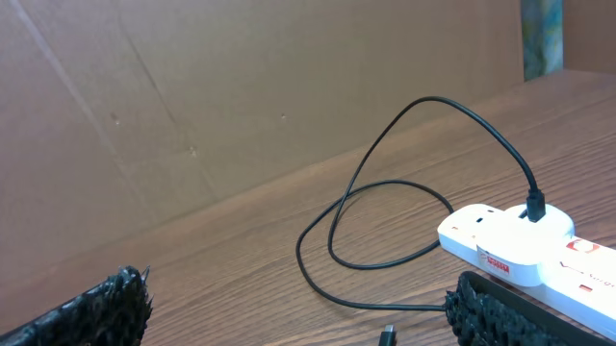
1. Which way, and how far, should the hand shift sideways to be centered on the white adapter located at (x=533, y=254) in centimetres? No need to be exact. Digits only. Use signs: + is right.
+17
2. How far does the arm still need to advance before the fingertips are even with the white adapter located at (x=533, y=254) in centimetres? No need to be exact. Digits only.
12
